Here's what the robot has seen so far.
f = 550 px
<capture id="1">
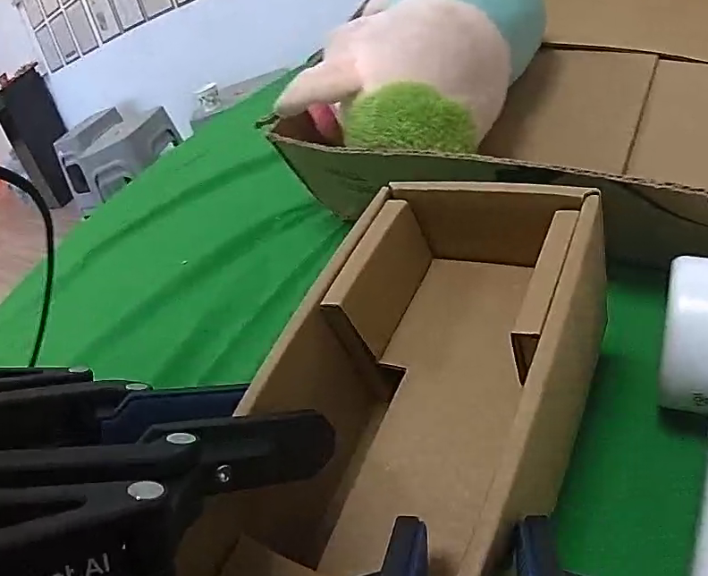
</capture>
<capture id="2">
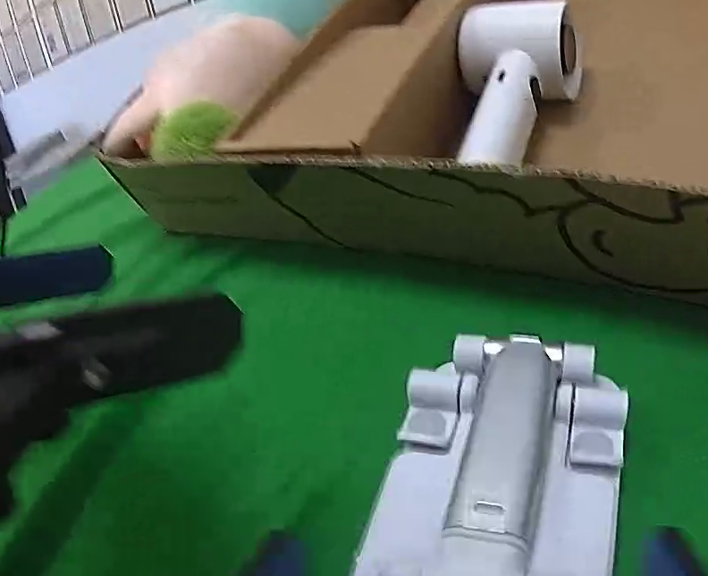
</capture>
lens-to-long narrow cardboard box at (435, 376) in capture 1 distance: 17 cm
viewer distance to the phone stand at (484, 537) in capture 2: 11 cm
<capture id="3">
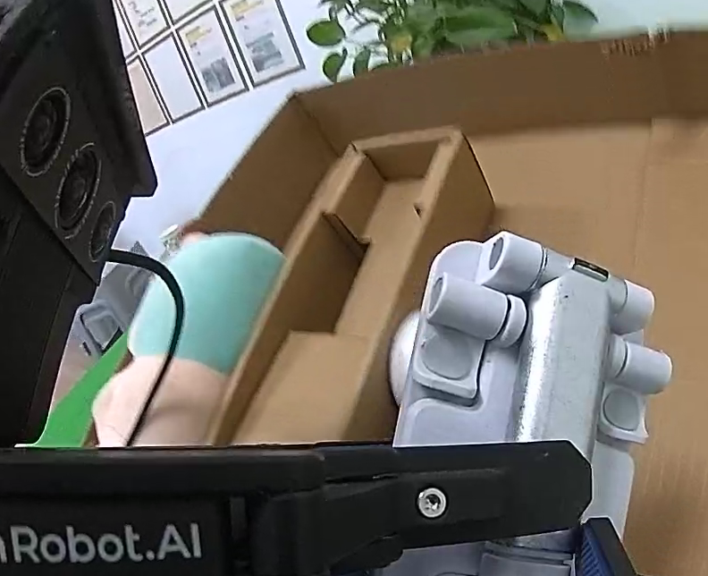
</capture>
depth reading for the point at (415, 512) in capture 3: 8 cm
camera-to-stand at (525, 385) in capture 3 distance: 11 cm
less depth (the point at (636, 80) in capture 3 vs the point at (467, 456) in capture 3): the point at (467, 456) in capture 3
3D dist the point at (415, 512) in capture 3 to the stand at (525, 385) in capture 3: 5 cm
